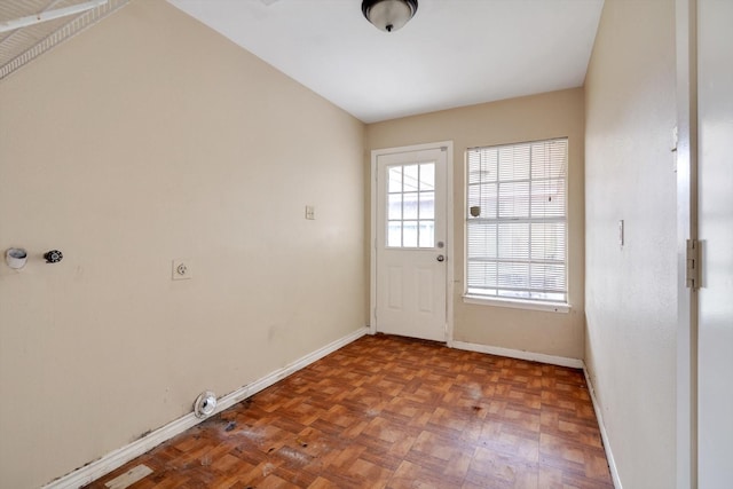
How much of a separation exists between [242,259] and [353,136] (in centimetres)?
210

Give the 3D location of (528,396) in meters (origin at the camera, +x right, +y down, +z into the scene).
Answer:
(1.21, 1.14, 2.47)

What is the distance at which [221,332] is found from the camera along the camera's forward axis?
7.53ft

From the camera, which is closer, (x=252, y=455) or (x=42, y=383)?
(x=42, y=383)

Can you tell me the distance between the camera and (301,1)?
195cm

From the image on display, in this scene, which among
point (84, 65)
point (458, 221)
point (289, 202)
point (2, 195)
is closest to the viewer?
point (2, 195)

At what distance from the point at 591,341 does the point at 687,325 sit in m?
2.01

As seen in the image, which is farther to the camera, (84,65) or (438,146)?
(438,146)

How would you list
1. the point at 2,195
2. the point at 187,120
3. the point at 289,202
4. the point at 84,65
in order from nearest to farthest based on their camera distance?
the point at 2,195 < the point at 84,65 < the point at 187,120 < the point at 289,202

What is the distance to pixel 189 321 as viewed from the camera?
6.87 feet

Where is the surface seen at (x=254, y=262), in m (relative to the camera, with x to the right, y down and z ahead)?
(-0.86, 0.14, 2.56)

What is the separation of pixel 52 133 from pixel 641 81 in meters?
2.46

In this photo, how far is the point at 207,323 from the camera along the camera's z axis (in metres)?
2.21

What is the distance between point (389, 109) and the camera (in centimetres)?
362

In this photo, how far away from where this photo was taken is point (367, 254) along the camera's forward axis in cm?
408

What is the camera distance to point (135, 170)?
5.93 ft

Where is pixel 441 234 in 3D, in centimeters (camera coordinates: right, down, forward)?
(83, -11, 364)

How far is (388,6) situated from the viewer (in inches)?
74.2

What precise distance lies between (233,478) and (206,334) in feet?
2.90

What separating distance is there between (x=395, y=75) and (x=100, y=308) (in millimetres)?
2658

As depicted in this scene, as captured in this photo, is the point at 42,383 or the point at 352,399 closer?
the point at 42,383

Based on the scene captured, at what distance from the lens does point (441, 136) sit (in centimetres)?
364

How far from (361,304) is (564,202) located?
95.0 inches
